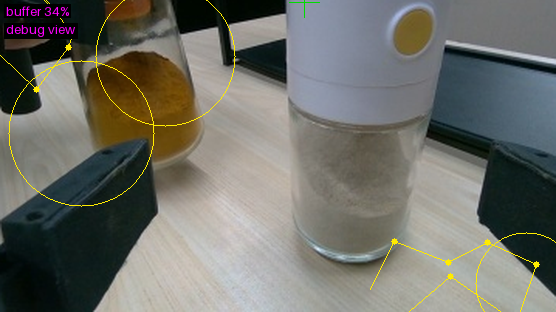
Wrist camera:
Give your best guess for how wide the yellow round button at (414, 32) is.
Approx. 14 millimetres.
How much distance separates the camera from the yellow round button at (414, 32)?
Approx. 110 millimetres.
